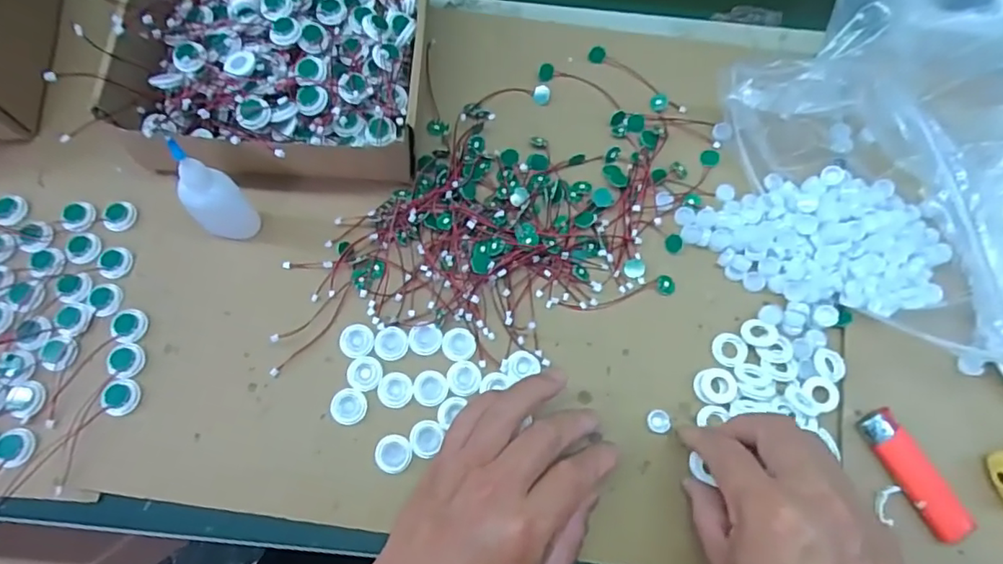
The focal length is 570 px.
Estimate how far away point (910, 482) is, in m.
0.353
